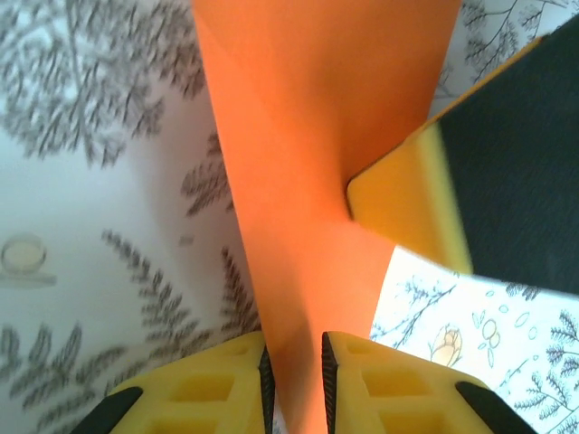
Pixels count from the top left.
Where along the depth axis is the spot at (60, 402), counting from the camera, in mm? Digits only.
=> 77
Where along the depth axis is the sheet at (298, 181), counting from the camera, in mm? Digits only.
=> 102
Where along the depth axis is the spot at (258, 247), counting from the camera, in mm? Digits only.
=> 96
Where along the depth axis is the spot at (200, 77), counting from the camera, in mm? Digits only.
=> 90
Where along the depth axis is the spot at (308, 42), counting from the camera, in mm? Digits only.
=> 103
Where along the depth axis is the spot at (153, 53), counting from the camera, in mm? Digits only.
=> 85
